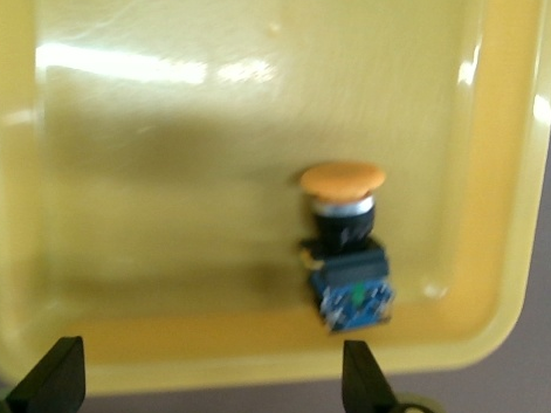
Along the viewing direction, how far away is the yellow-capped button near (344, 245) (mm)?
~219 mm
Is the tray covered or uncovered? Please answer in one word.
Uncovered
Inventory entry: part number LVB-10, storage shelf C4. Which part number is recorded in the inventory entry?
LVB-10
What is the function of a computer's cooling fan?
It moves air to carry heat away from the computer's components.
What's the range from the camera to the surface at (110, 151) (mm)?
~209 mm
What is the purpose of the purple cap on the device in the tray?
The cap is orange, not purple.
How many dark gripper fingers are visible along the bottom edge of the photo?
Two gripper fingers
